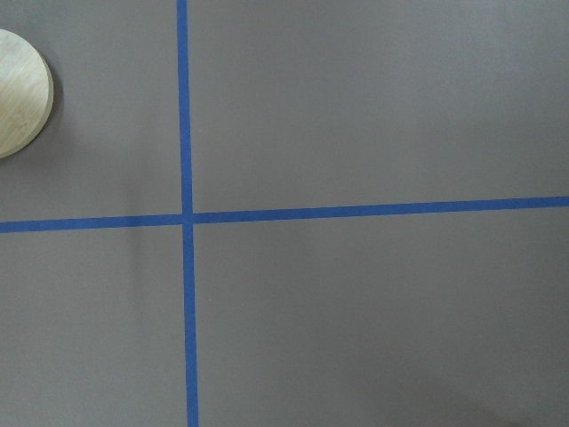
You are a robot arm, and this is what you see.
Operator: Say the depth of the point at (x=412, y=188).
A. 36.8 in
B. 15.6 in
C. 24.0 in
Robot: B.
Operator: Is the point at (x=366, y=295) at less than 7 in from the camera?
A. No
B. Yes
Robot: A.
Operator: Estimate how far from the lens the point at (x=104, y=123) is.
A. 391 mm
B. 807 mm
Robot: A.
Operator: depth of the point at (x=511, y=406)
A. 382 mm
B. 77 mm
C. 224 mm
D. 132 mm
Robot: A.
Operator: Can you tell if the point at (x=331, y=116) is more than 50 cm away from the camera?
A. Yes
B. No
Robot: B.
